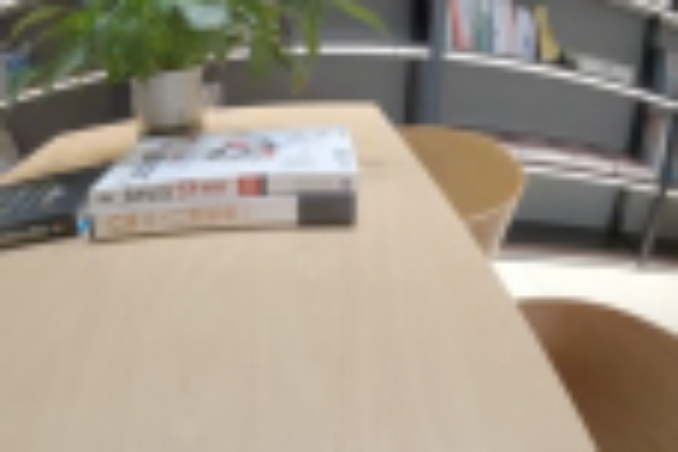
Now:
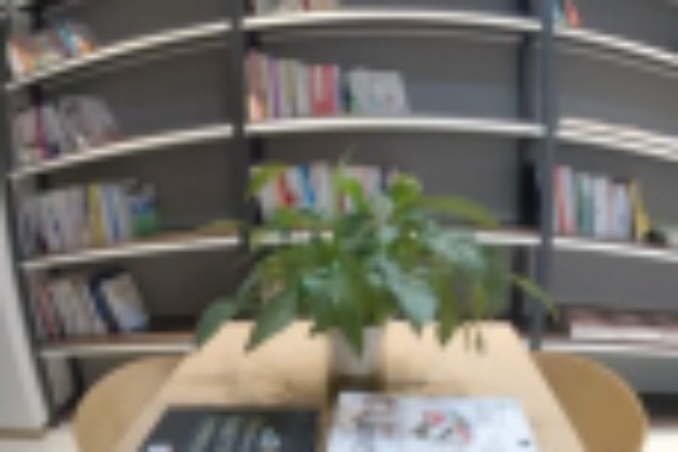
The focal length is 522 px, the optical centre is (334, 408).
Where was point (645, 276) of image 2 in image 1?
[552, 101]
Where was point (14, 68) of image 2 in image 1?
out of view
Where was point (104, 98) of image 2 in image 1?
out of view
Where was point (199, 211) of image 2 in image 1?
hidden
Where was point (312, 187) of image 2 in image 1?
hidden
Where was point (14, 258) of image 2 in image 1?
out of view
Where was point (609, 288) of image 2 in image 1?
[515, 112]
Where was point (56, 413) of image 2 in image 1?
out of view
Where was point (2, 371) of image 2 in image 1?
out of view
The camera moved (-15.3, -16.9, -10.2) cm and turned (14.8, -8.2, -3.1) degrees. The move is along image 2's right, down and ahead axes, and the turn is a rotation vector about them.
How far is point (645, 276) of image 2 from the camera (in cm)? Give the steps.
Match in image 1: (552, 101)
Lens distortion: too large to triangulate
Depth by eye ≈ 210.7 cm
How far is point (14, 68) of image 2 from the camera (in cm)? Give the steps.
Match in image 1: out of view, so can't triangulate
Depth by eye ≈ 155.7 cm
